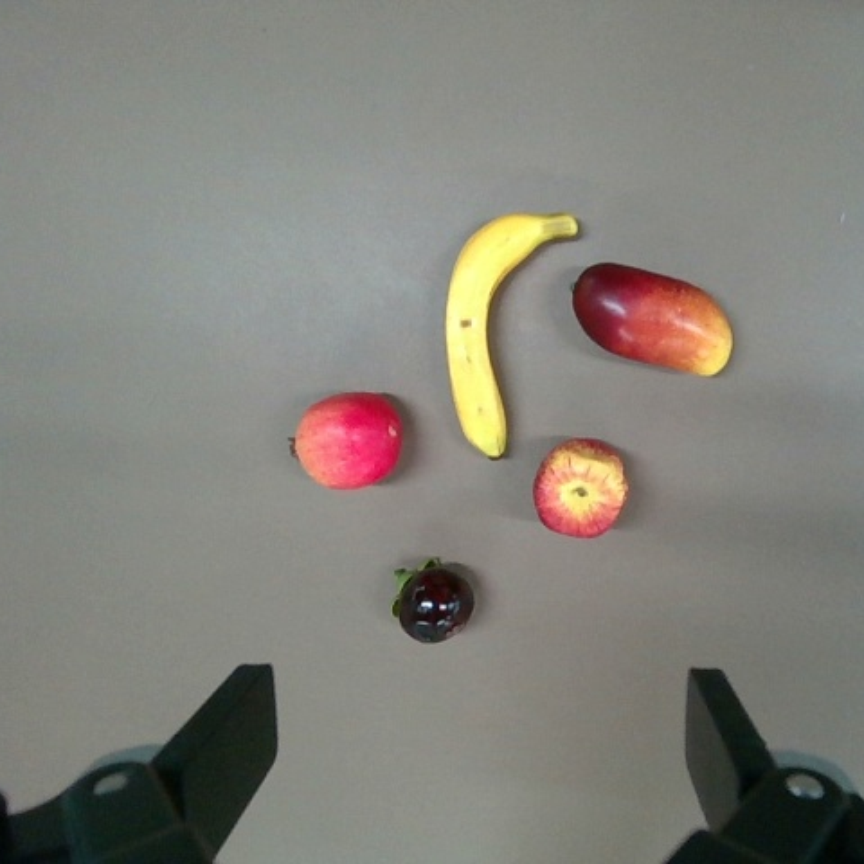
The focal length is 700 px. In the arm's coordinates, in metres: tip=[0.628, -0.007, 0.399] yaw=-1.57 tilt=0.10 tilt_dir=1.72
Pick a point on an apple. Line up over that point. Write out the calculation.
Apple: pixel (580, 481)
Spot straight below the gripper: (558, 477)
Offset right in the picture ≈ 0.015 m
Offset up in the picture ≈ -0.003 m
Picture right, in the arm's axes = (cos(yaw), sin(yaw)) = (cos(-1.57), sin(-1.57)) = (0.001, -1.000)
Picture up, in the arm's axes = (-sin(yaw), cos(yaw)) = (1.000, 0.001)
Move = offset right · picture right + offset up · picture up = 0.015 · (0.001, -1.000) + (-0.003) · (1.000, 0.001) = (-0.003, -0.015) m
Target = tip + move = (0.628, -0.007) + (-0.003, -0.015) = (0.625, -0.022) m
Length of the move = √((-0.003)² + (-0.015)²) = 0.015 m
Lined up before moving (within 0.02 m)? 0.015 < 0.02, so yes
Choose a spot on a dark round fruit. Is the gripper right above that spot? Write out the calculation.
Dark round fruit: pixel (436, 602)
Spot straight below the gripper: (558, 477)
Offset right in the picture ≈ -0.098 m
Offset up in the picture ≈ -0.102 m
Picture right, in the arm's axes = (cos(yaw), sin(yaw)) = (cos(-1.57), sin(-1.57)) = (0.001, -1.000)
Picture up, in the arm's axes = (-sin(yaw), cos(yaw)) = (1.000, 0.001)
Move = offset right · picture right + offset up · picture up = -0.098 · (0.001, -1.000) + (-0.102) · (1.000, 0.001) = (-0.102, 0.098) m
Target = tip + move = (0.628, -0.007) + (-0.102, 0.098) = (0.526, 0.091) m
Length of the move = √((-0.102)² + 0.098²) = 0.141 m
Lined up (within 0.02 m)? 0.141 ≥ 0.02, so no
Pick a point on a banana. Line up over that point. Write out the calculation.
Banana: pixel (504, 242)
Spot straight below the gripper: (558, 477)
Offset right in the picture ≈ -0.040 m
Offset up in the picture ≈ 0.170 m
Picture right, in the arm's axes = (cos(yaw), sin(yaw)) = (cos(-1.57), sin(-1.57)) = (0.001, -1.000)
Picture up, in the arm's axes = (-sin(yaw), cos(yaw)) = (1.000, 0.001)
Move = offset right · picture right + offset up · picture up = -0.040 · (0.001, -1.000) + 0.170 · (1.000, 0.001) = (0.170, 0.040) m
Target = tip + move = (0.628, -0.007) + (0.170, 0.040) = (0.798, 0.033) m
Length of the move = √(0.170² + 0.040²) = 0.175 m
Lined up before moving (within 0.02 m)? 0.175 ≥ 0.02, so no
